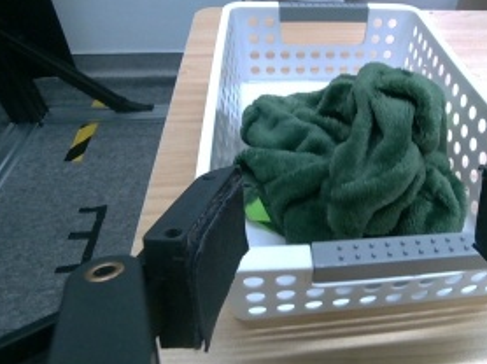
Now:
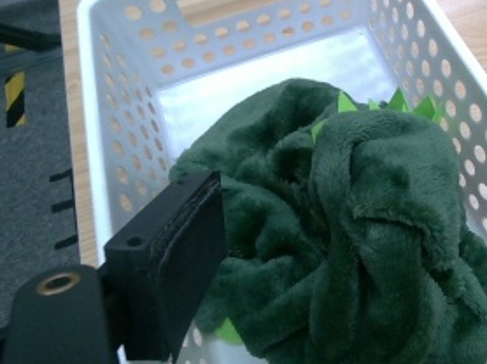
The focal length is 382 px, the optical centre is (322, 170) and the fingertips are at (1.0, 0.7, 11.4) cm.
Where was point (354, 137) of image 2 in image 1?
[382, 70]
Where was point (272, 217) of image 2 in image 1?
[312, 133]
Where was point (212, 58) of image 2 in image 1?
[287, 72]
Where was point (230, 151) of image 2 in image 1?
[292, 101]
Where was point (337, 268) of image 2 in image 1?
[358, 123]
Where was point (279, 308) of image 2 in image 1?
[307, 167]
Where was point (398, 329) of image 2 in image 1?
[391, 155]
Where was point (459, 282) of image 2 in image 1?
[437, 180]
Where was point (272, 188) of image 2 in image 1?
[316, 122]
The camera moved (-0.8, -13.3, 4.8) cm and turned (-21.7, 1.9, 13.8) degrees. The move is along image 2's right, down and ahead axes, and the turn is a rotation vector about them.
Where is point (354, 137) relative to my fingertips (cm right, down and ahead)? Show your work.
Same point in image 1: (382, 70)
Lens distortion: small
Without the rotation = (382, 70) rotated by (21.7, -1.9, -13.8) degrees = (329, -122)
Disparity in y = -122 - 137 = -259 px
Pixels from centre = -122 - 170 = -292 px
Depth = (focal length · move down - pixels from centre · move ahead) / disparity = (382 · (-13.3) - (-292) · 4.8) / (-259) = (-5080.6 - (-1401.6)) / (-259) = -3679 / (-259) = 14.2 cm
Right of the camera = (x - centre x) · depth / focal length = (354 - 322) · 14.2 / 382 = 1.2 cm
Down from the camera = (y - centre y) · depth / focal length = (137 - 170) · 14.2 / 382 = -1.2 cm
From the fingertips = (right, down, depth) - fingertips = (1.2, -1.2, 14.2) - (1.0, 0.7, 11.4) = (0.2, -1.9, 2.8) cm
Between the fingers? no
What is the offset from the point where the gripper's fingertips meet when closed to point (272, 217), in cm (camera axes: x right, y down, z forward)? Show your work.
Same point in image 1: (312, 133)
Lens distortion: small
Without the rotation = (312, 133) rotated by (21.7, -1.9, -13.8) degrees = (269, -19)
Disparity in y = -19 - 217 = -236 px
Pixels from centre = -19 - 170 = -189 px
Depth = (focal length · move down - pixels from centre · move ahead) / disparity = (382 · (-13.3) - (-189) · 4.8) / (-236) = (-5080.6 - (-907.2)) / (-236) = -4173.4 / (-236) = 17.7 cm
Right of the camera = (x - centre x) · depth / focal length = (272 - 322) · 17.7 / 382 = -2.3 cm
Down from the camera = (y - centre y) · depth / focal length = (217 - 170) · 17.7 / 382 = 2.2 cm
From the fingertips = (right, down, depth) - fingertips = (-2.3, 2.2, 17.7) - (1.0, 0.7, 11.4) = (-3.3, 1.5, 6.3) cm
Between the fingers? no
